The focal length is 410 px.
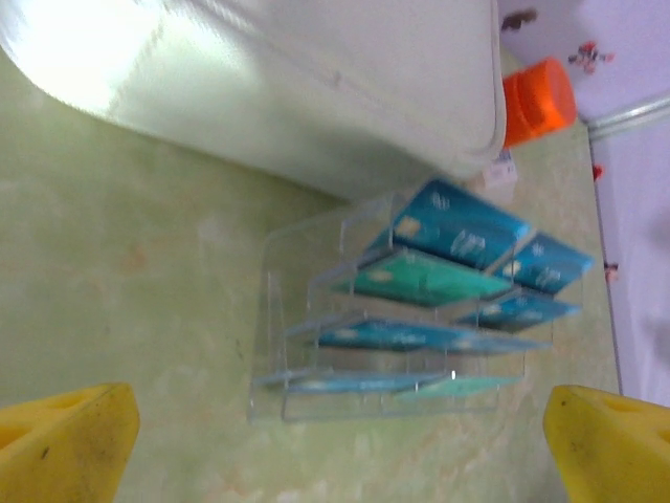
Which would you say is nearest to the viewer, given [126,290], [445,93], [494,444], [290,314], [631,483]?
[631,483]

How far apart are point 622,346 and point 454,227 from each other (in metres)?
0.615

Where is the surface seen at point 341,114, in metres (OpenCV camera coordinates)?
(0.003, -0.059, 0.179)

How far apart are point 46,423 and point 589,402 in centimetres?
10.0

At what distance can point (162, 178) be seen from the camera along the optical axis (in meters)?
0.205

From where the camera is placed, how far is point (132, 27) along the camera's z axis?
135 mm

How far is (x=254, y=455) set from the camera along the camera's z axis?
8.45 inches

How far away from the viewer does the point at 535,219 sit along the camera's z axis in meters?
0.488

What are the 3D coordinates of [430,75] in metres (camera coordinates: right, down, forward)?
(0.050, -0.091, 0.212)

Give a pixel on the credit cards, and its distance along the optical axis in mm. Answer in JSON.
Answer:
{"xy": [440, 283], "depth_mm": 206}

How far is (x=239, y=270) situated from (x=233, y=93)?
9.6 cm

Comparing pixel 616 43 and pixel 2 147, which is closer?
pixel 2 147

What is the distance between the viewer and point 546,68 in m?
0.279

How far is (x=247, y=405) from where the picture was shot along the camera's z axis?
21.6 centimetres

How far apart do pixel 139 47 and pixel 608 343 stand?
680mm

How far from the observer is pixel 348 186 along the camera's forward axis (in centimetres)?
25.5

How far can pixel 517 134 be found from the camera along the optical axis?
0.301 meters

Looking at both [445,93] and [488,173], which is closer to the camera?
[445,93]
